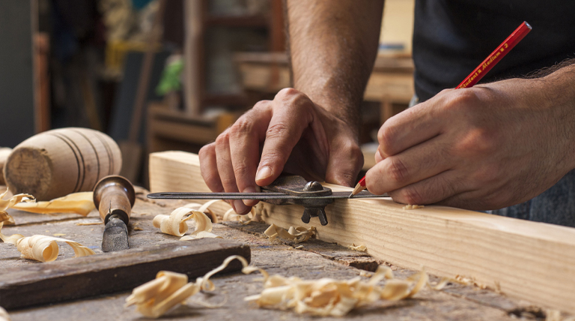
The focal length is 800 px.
(1) Please work out how wide the red pencil at (478, 72) is.
Solution: 0.7 cm.
(2) how long is the thing, the red pencil at (478, 72)
a) 58.4 cm b) 10.0 cm c) 32.4 cm d) 18.0 cm
Solution: d
